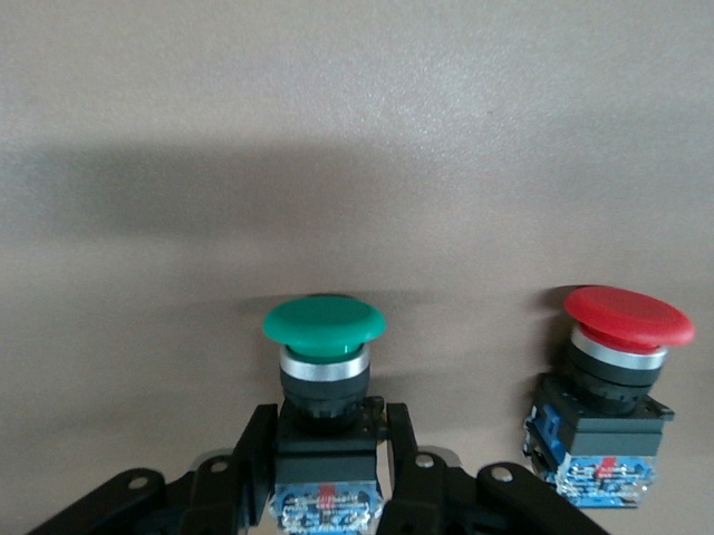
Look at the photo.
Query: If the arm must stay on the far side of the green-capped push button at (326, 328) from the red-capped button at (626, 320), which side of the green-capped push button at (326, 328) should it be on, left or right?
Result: left
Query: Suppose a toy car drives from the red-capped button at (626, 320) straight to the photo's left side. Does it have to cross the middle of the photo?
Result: yes
